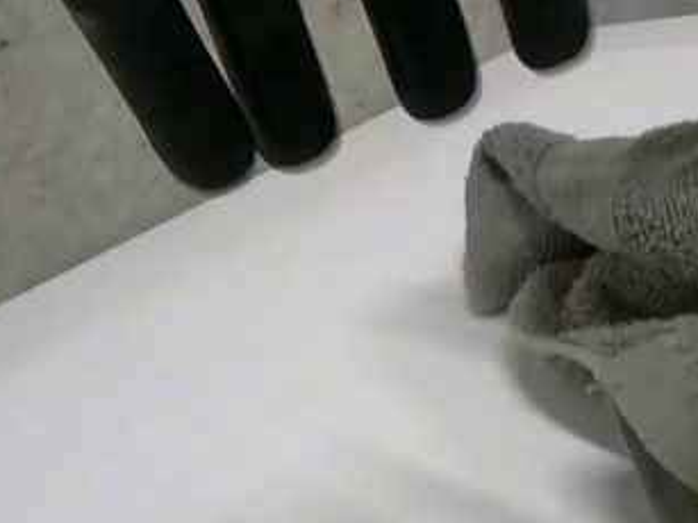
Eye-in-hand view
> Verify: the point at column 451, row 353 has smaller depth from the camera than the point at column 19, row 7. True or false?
true
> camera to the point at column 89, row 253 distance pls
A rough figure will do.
721 mm
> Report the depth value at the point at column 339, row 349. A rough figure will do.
404 mm
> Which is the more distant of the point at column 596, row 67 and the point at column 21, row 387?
the point at column 596, row 67
